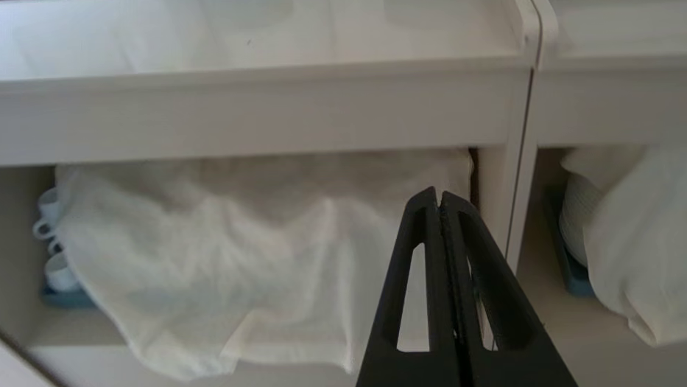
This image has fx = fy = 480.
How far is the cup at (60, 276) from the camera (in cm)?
84.6
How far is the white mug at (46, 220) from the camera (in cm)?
88.6
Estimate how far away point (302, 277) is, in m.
0.769
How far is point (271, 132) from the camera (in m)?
0.504
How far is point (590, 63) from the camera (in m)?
0.439
